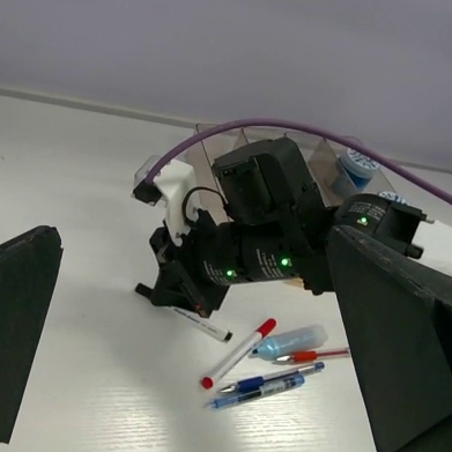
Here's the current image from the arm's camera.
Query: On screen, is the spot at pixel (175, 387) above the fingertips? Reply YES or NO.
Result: NO.
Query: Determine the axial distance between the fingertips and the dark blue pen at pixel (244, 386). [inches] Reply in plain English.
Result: The axial distance from the jaws to the dark blue pen at pixel (244, 386) is 2.0 inches.
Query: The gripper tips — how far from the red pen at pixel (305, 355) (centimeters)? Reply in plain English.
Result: From the end effector fingertips to the red pen at pixel (305, 355) it is 42.6 centimeters.
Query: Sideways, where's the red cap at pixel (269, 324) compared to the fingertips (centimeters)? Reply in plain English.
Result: Compared with the fingertips, the red cap at pixel (269, 324) sits off to the side by 7.7 centimeters right.
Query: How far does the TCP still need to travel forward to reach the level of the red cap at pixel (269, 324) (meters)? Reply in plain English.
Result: Counting only the direction the gripper points, the red cap at pixel (269, 324) is ahead of the jaw tips by 0.129 meters.
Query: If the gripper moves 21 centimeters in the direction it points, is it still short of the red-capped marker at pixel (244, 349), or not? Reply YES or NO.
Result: NO
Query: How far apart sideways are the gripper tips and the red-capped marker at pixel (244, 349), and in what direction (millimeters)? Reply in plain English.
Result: Measured left/right from the fingertips, the red-capped marker at pixel (244, 349) sits 45 millimeters right.
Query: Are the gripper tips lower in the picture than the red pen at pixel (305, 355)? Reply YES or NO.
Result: NO.
